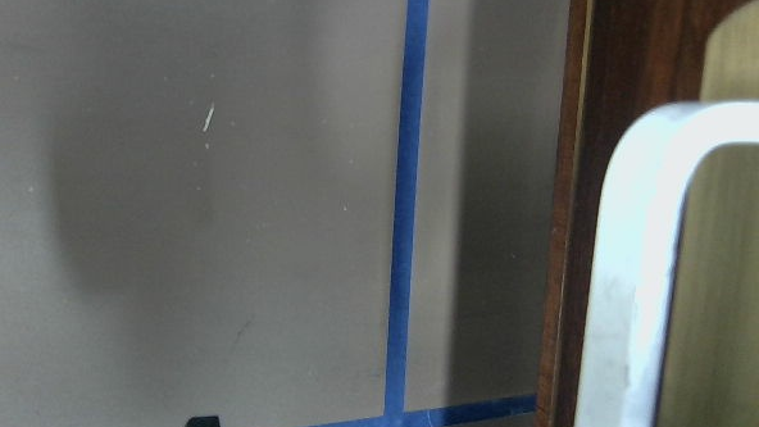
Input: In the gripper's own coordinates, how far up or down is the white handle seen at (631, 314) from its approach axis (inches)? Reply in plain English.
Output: About 1.5 in up.
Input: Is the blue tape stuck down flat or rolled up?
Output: The blue tape is stuck down flat in strips.
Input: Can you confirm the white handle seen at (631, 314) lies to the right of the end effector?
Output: Yep.
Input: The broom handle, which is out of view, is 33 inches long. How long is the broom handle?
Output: 33 inches
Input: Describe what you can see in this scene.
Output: A flat grey surface with a few small marks and faint shadows fills most of the view, with strips of blue tape running across it. On the right is a dark brown wood-look edge, with a blurry, pale, rounded frame-like object close to the camera. A small black object just pokes in at the bottom edge.
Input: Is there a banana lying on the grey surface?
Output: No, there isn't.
